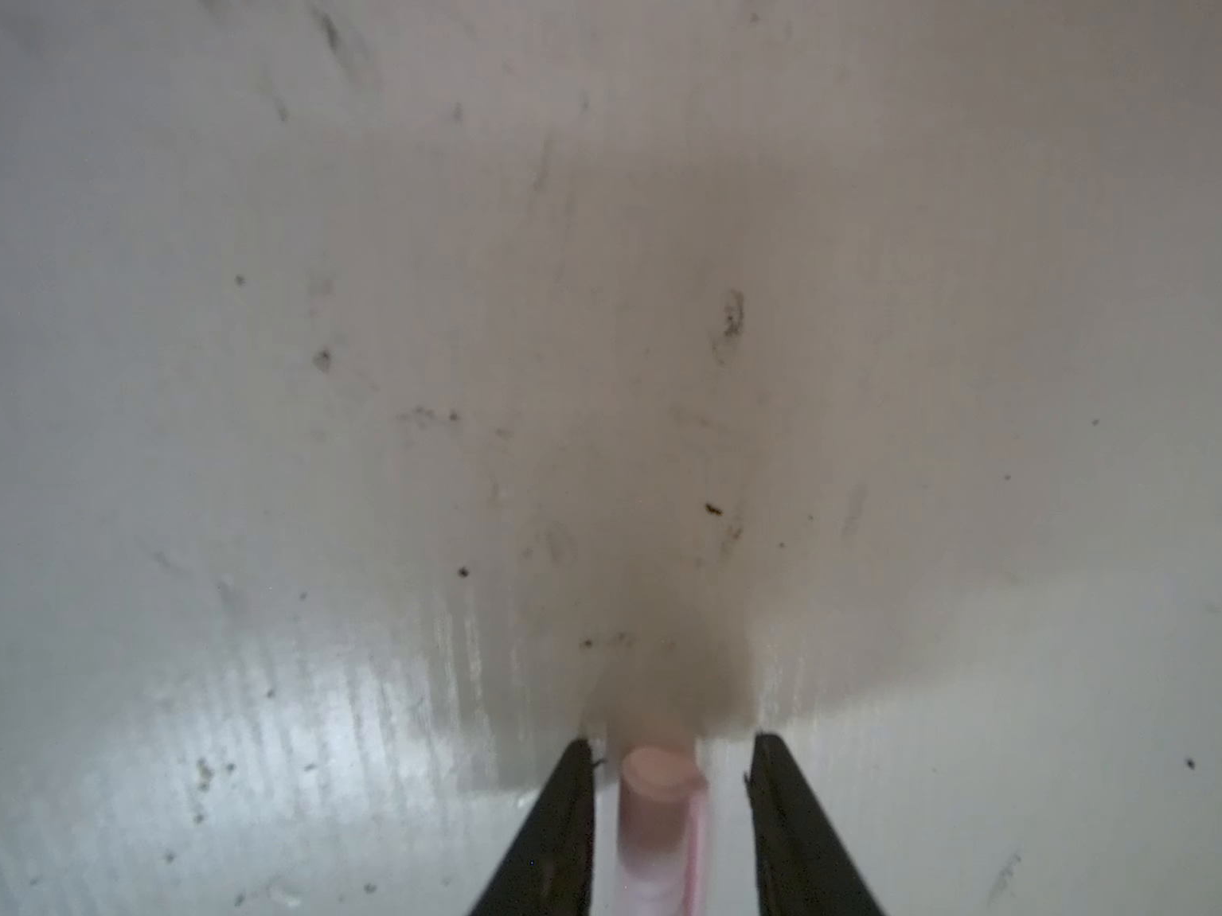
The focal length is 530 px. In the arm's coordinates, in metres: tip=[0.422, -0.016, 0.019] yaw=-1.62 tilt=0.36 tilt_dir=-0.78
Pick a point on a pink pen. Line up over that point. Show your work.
Pink pen: at (655, 826)
Going straight down, the gripper lands at: (667, 768)
Gap right in the image ≈ -0.003 m
Gap up in the image ≈ -0.008 m
Image right, in the arm's axes = (cos(yaw), sin(yaw)) = (cos(-1.62), sin(-1.62)) = (-0.049, -0.999)
Image up, in the arm's axes = (-sin(yaw), cos(yaw)) = (0.999, -0.049)
Move = gap right · image right + gap up · image up = -0.003 · (-0.049, -0.999) + (-0.008) · (0.999, -0.049) = (-0.008, 0.003) m
Goal = tip + move = (0.422, -0.016) + (-0.008, 0.003) = (0.414, -0.013) m
Length of the move = √((-0.008)² + 0.003²) = 0.009 m
Lined up before the move (within 0.02 m)? 0.009 < 0.02, so yes
